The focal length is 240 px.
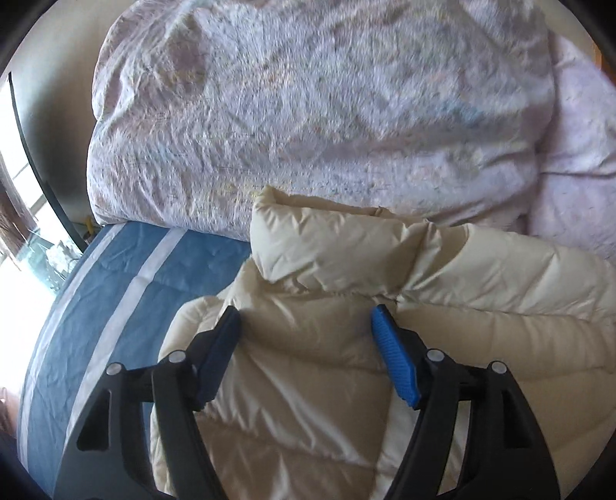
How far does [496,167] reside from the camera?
0.159 metres

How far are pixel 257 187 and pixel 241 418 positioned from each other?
183 mm

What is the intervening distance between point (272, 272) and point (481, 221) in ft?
0.621

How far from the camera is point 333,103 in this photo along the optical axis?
0.159m

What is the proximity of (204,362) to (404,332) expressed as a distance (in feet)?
0.259

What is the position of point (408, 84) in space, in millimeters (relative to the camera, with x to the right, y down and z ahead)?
(77, -125, 135)

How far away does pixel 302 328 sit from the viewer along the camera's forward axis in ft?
0.352

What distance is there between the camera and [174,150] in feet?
0.653

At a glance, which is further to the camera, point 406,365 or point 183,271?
point 183,271

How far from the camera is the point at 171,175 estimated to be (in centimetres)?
21.3

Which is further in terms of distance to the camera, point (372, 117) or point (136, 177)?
point (136, 177)

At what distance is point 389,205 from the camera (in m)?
0.183

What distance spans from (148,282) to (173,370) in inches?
7.75

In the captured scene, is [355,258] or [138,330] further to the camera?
[138,330]

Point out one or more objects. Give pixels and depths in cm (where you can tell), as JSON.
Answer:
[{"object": "quilt", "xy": [308, 115], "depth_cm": 16.9}, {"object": "jacket", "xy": [327, 385], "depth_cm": 9.7}, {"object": "bright window", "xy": [27, 185]}]

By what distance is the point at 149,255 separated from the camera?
0.238 metres

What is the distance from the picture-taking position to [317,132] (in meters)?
0.175

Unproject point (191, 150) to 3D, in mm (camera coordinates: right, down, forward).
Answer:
(-112, -97, 198)
